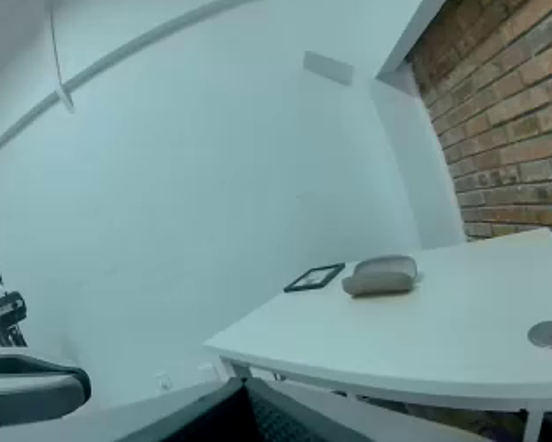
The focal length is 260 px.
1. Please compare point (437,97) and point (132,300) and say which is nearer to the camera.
Point (437,97)
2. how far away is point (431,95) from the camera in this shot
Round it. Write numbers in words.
Ninety-one centimetres
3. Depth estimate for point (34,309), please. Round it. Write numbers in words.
One hundred twenty-two centimetres
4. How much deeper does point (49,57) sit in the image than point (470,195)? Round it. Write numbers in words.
Twenty-six centimetres
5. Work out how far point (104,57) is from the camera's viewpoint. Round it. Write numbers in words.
One hundred fourteen centimetres
